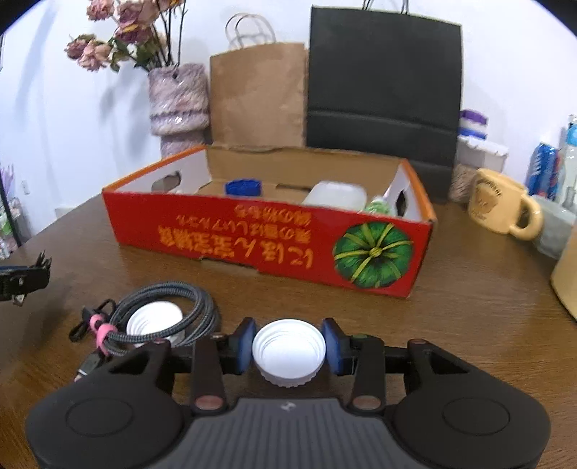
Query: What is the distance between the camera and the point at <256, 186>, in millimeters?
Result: 371 mm
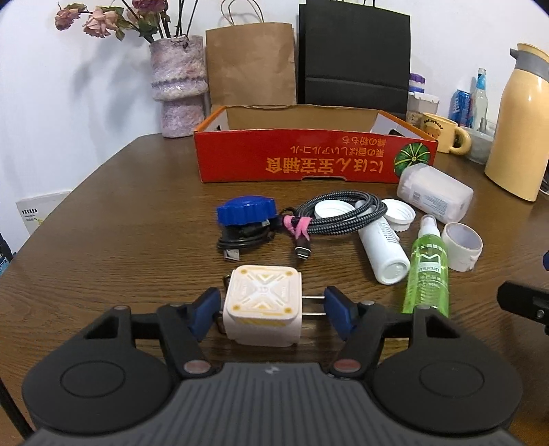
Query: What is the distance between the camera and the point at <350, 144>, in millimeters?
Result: 298 mm
